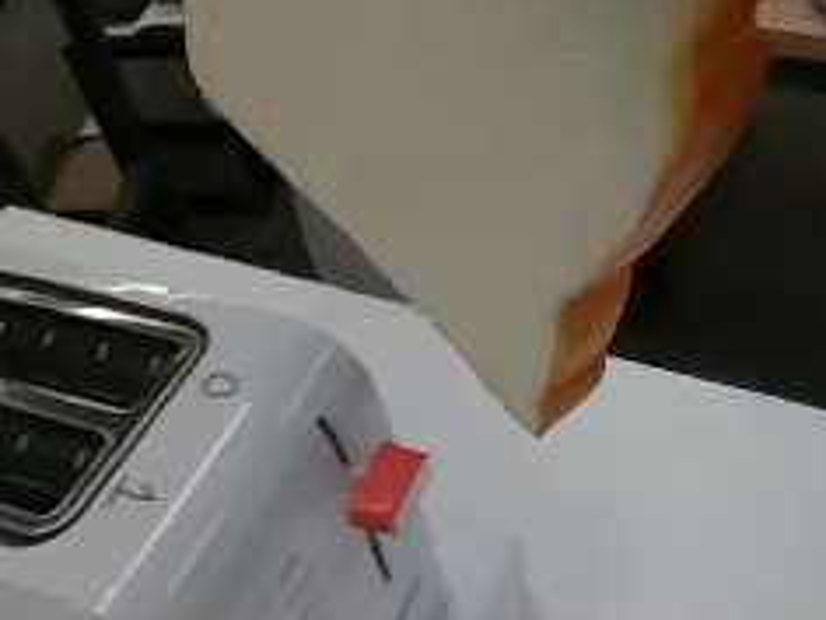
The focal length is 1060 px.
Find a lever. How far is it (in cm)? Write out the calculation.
Position in the image: (386, 488)
Endpoints: (364, 531), (406, 447)
Apparent size = sqrt((406 - 364)^2 + (531 - 447)^2) = 94 px
True size: about 3.6 cm
Depth = focal length * true size / apparent size = 1060 * 3.6 / 94 = 40.6 cm
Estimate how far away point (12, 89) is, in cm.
230.4
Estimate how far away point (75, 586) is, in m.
0.322
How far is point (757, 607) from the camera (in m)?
0.549
